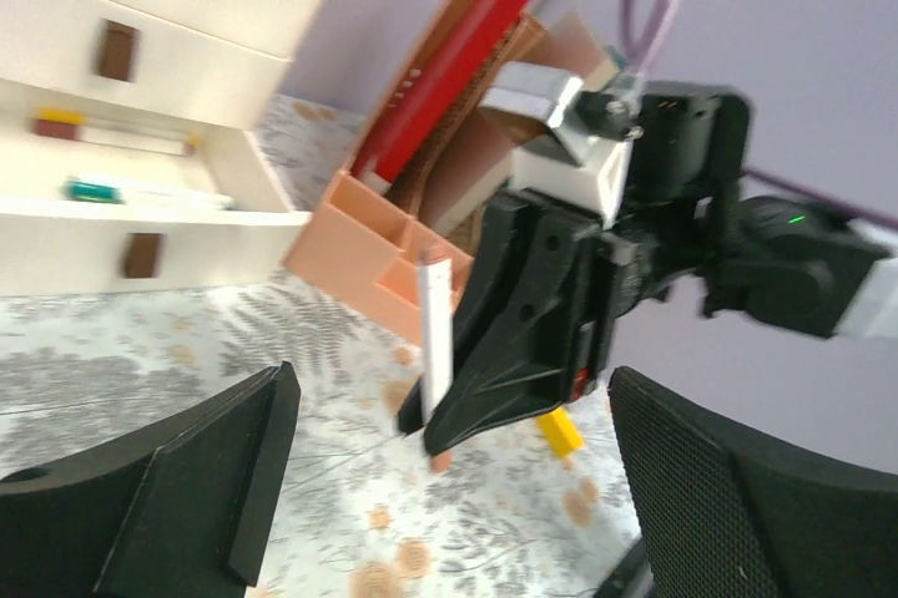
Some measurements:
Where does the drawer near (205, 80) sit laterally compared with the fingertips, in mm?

left 199 mm

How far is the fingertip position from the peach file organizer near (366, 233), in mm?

352 mm

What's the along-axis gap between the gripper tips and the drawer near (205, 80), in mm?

324 mm

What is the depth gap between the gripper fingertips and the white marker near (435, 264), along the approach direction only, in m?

0.066 m

